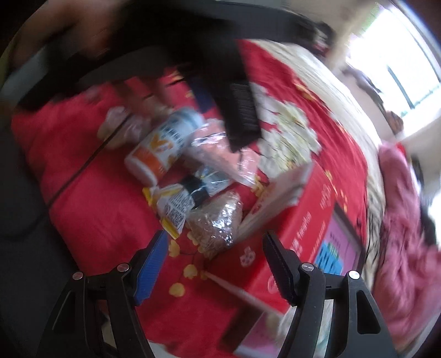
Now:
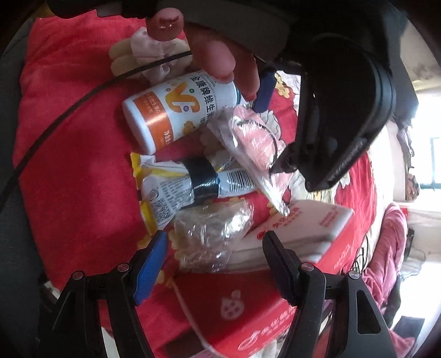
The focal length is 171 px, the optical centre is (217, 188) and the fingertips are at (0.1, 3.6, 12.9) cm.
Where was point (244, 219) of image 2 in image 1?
[234, 202]
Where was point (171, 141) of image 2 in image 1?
[165, 172]
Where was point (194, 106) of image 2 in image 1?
[169, 145]
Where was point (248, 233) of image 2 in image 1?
[245, 214]
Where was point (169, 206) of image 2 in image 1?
[180, 211]
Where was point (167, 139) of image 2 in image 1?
[161, 171]
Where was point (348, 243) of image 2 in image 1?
[323, 184]
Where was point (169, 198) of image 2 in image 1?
[177, 206]
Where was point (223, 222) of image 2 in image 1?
[219, 207]
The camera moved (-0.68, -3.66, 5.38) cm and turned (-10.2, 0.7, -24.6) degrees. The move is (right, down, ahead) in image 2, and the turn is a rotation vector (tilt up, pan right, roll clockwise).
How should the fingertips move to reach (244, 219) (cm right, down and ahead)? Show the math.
In image 1: (234, 202)
Lens distortion: small
Corrected for the turn = (234, 202) rotated by (10.2, -0.7, 24.6) degrees = (231, 178)
Disparity in y = 178 - 219 = -41 px
Pixels from centre = 178 - 188 = -10 px
Depth = (focal length × move down - pixels from centre × move ahead) / disparity = (171 × (-3.66) - (-10) × 5.38) / (-41) = (-625.86 - (-53.8)) / (-41) = -572.06 / (-41) = 14.0 cm
Right of the camera = (x - centre x) × depth / focal length = (244 - 217) × 14.0 / 171 = 2.2 cm
Down from the camera = (y - centre y) × depth / focal length = (219 - 188) × 14.0 / 171 = 2.5 cm
Offset = (right, down, depth) - fingertips = (2.2, 2.5, 14.0) - (0.1, 3.6, 12.9) = (2.1, -1.1, 1.1) cm
Is that point where the fingertips would close? maybe
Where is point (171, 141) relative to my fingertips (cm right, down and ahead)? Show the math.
In image 1: (165, 172)
Lens distortion: small
Corrected for the turn = (165, 172) rotated by (10.2, -0.7, 24.6) degrees = (179, 119)
Disparity in y = 119 - 141 = -22 px
Pixels from centre = 119 - 188 = -69 px
Depth = (focal length × move down - pixels from centre × move ahead) / disparity = (171 × (-3.66) - (-69) × 5.38) / (-22) = (-625.86 - (-371.22)) / (-22) = -254.64 / (-22) = 11.6 cm
Right of the camera ≈ -3.3 cm
Down from the camera ≈ -3.3 cm
Offset = (right, down, depth) - fingertips = (-3.3, -3.3, 11.6) - (0.1, 3.6, 12.9) = (-3.4, -6.9, -1.3) cm
Is that point where the fingertips would close? no
